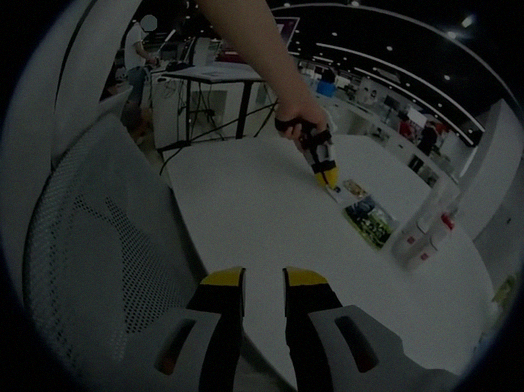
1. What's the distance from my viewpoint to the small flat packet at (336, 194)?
0.364 m
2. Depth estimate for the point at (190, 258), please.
0.206 m
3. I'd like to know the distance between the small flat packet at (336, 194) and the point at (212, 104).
2.026 m
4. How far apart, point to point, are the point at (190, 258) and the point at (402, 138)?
3.081 m
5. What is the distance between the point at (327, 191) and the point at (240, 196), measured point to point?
0.193 m
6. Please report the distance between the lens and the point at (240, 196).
0.297 m
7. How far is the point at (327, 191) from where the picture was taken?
0.365 m
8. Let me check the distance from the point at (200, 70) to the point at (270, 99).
3.315 m
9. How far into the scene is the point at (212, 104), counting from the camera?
1.879 m
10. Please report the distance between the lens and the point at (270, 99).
3.276 m
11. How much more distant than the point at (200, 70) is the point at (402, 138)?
1.602 m
